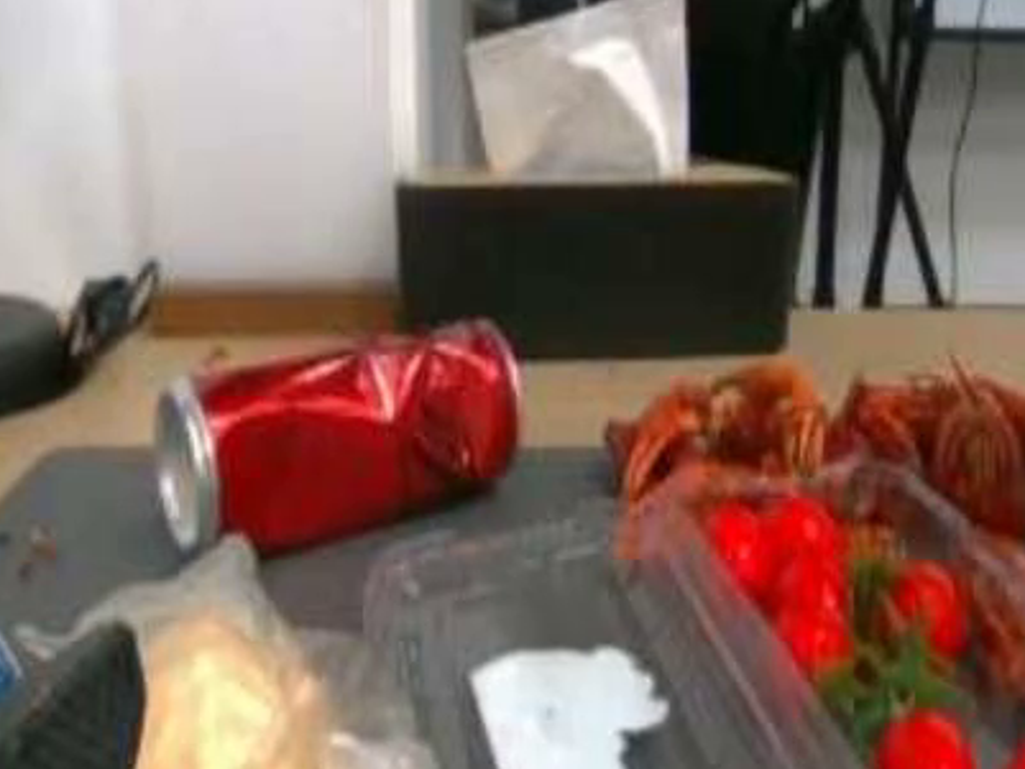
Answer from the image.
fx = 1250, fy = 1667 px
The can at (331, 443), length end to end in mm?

147 millimetres

